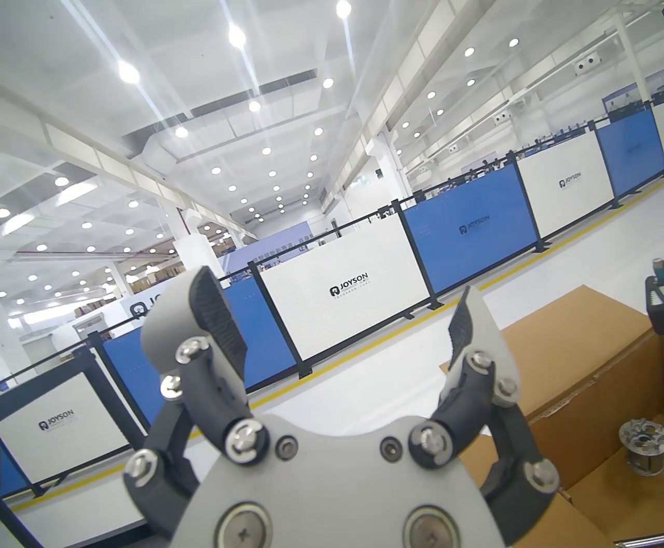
Does the surface at (236,125) fall at a range of less than 13ft from the camera?
Answer:
No
Tell me how far into the scene the surface at (413,83) sits, measured from the camera. Tell me briefly.
Answer:
28.2ft from the camera.
How far is the surface at (573,186) from where the picture was taken? Tell me briefly.
Answer:
9.0ft from the camera.
Okay, how far behind the surface at (260,391) does the surface at (258,238) sit? Tell me briefly.
Answer:
Approximately 33.2ft.
